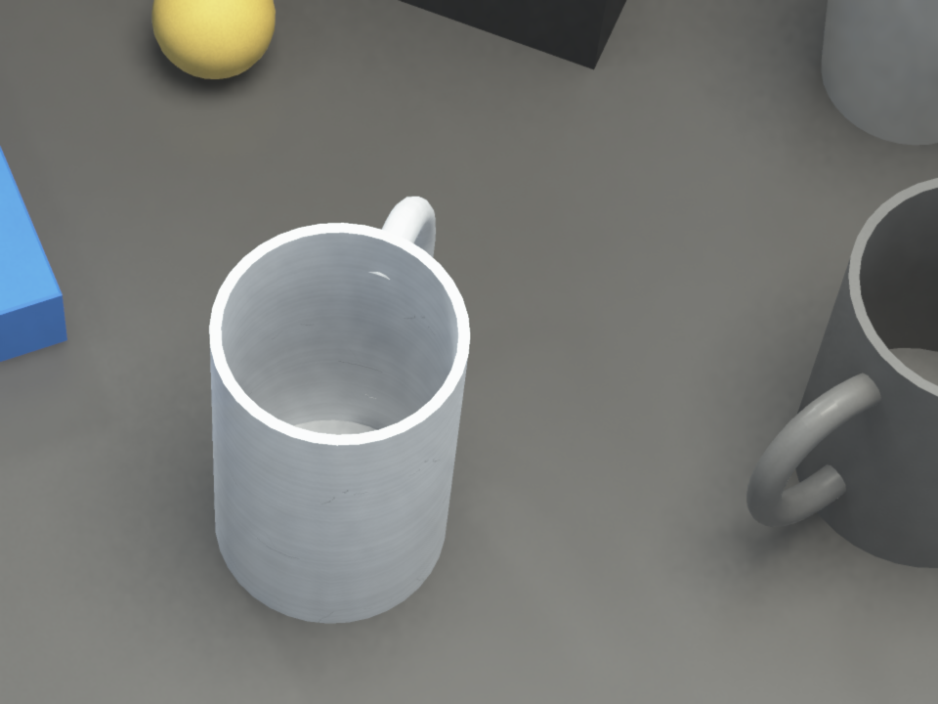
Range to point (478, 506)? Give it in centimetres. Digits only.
81.9

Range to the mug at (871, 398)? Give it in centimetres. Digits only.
75.4

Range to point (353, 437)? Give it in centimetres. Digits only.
70.6

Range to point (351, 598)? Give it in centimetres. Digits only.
78.3

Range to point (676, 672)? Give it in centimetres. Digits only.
79.5

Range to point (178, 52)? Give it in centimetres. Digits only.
87.1

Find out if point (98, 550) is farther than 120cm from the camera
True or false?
false

